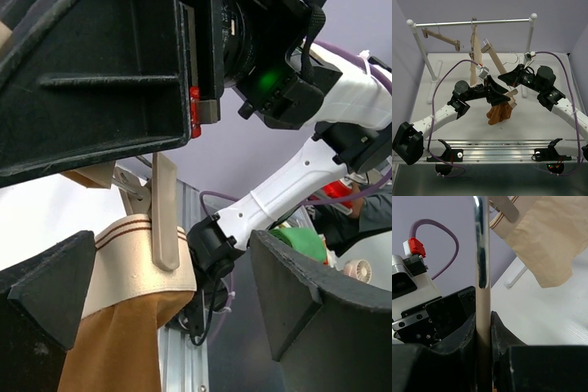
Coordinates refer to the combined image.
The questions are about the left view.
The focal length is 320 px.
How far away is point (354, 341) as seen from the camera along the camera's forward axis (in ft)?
0.20

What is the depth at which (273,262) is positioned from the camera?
114mm

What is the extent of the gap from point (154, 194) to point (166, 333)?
39.7 cm

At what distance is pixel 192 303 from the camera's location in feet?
1.74

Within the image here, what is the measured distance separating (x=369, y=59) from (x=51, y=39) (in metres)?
0.41

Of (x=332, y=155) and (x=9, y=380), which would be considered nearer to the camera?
(x=9, y=380)

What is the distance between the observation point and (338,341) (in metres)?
0.07

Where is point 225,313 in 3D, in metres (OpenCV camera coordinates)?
(0.052, 0.213, 0.580)

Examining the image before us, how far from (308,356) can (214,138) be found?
2.225ft

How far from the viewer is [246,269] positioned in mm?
705

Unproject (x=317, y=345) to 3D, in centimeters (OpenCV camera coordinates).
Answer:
(3.0, 3.6, 7.8)

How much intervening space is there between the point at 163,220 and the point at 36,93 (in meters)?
0.08

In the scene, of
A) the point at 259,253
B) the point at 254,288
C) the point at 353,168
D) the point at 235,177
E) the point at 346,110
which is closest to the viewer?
the point at 259,253

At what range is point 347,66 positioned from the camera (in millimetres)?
299

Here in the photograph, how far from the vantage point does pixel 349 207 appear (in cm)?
140.7

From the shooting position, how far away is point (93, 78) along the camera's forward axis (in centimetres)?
8.9

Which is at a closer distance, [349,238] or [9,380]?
[9,380]
